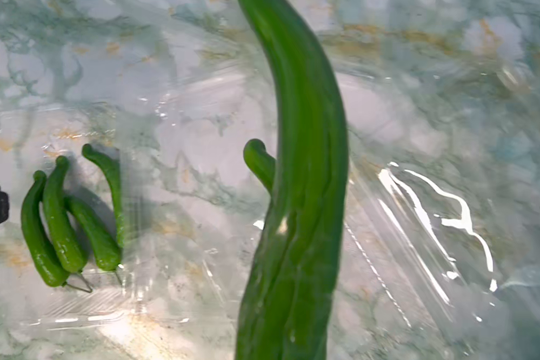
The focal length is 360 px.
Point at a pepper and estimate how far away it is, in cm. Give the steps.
Pixel: (105, 247)
Edges: (76, 198), (115, 270)
Size in pixels = sqrt((115 - 76)^2 + (270 - 198)^2) = 82 px
Actual size ≈ 7.3 cm
Distance = focal length * actual size / size in pixels = 360 * 7.3 / 82 = 32.0 cm
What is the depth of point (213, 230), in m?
0.328
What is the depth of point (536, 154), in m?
0.315
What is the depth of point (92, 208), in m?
0.340
